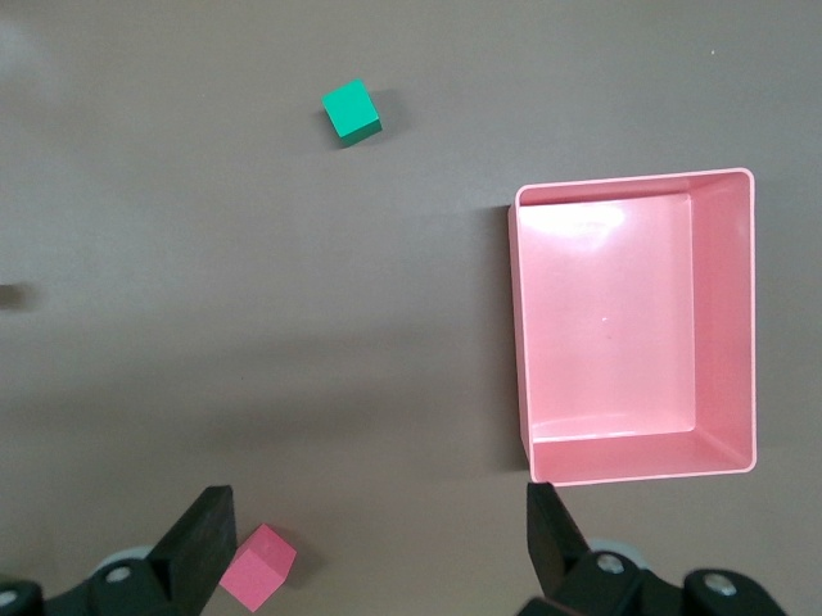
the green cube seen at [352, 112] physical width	5.0 centimetres
